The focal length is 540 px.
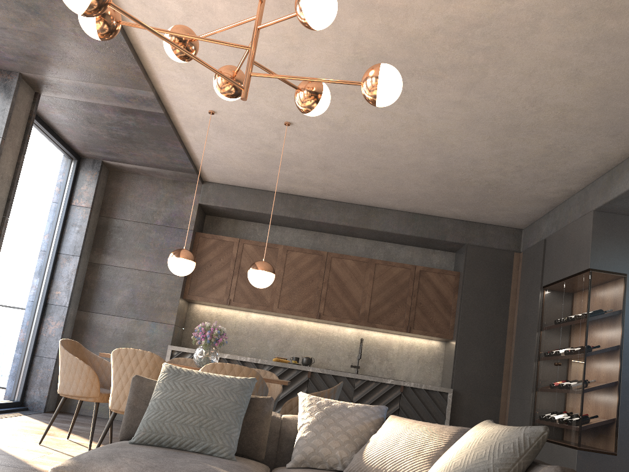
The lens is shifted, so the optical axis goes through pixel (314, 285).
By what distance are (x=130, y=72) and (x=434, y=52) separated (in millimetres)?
2421

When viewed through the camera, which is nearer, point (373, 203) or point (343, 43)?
point (343, 43)

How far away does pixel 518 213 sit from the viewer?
6312mm

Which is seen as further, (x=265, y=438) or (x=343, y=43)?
(x=343, y=43)

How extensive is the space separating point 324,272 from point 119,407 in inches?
140

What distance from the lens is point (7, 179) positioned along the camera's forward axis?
15.6 ft

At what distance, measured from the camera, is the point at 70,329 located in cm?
647

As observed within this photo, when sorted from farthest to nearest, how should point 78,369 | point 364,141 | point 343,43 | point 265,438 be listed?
point 364,141 → point 78,369 → point 343,43 → point 265,438

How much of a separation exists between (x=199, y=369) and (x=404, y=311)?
331 centimetres

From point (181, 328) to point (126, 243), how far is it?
1264 millimetres

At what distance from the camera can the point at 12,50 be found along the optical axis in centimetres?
433

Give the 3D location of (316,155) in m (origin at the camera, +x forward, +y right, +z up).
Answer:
(5.57, 0.02, 1.33)

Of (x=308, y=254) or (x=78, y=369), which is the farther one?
(x=308, y=254)

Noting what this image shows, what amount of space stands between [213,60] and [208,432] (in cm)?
284

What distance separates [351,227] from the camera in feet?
22.5

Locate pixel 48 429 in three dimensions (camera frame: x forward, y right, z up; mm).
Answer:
(4254, -2088, -1125)

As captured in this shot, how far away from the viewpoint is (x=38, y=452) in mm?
3925

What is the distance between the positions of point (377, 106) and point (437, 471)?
162 centimetres

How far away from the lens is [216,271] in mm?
6821

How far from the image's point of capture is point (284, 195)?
22.5 ft

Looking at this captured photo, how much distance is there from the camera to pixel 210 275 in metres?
6.81

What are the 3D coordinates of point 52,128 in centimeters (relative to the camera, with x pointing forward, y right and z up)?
(579, -279, 168)

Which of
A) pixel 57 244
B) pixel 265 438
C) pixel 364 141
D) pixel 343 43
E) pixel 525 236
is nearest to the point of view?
pixel 265 438
